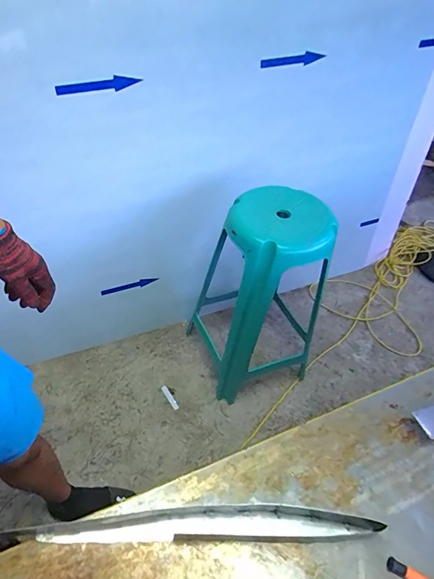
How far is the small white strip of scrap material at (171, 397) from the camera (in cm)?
136.4
